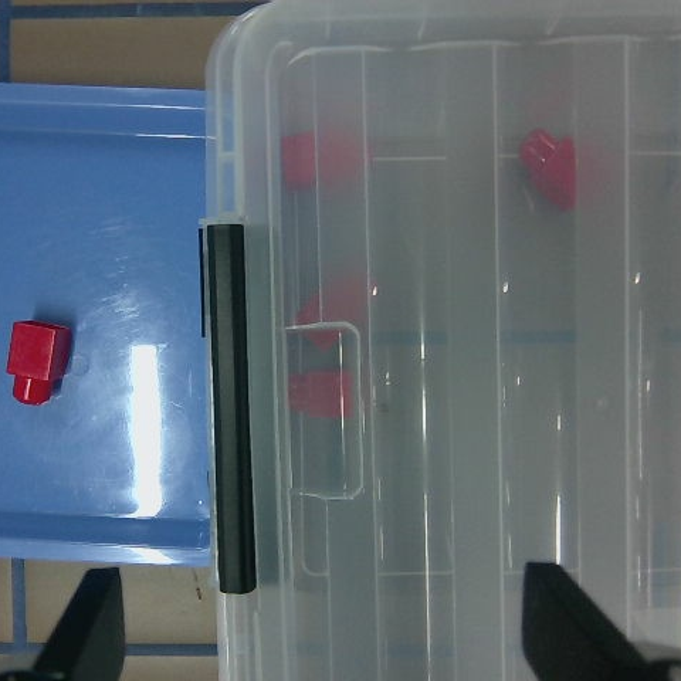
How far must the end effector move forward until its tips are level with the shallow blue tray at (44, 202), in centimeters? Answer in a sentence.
Measured along the approach axis, the fingertips are short of the shallow blue tray at (44, 202) by 33.6 cm.
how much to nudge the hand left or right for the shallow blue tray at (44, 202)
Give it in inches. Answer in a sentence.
Taken left-right from the claw, the shallow blue tray at (44, 202) is located 7.0 in to the left.
